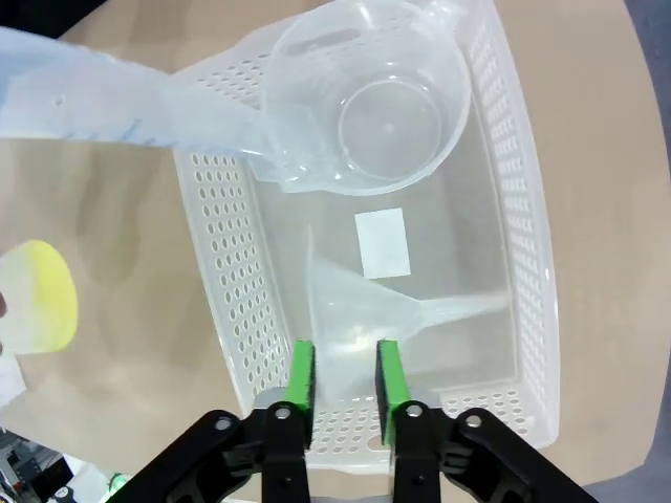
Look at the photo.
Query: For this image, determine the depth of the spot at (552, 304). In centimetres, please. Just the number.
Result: 19.2
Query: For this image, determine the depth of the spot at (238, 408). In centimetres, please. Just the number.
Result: 34.5
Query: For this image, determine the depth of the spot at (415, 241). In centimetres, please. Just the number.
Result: 27.7
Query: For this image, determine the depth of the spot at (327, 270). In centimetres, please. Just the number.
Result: 29.8
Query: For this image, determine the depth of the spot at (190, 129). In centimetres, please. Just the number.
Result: 15.5
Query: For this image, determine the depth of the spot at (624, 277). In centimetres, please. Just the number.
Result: 24.0
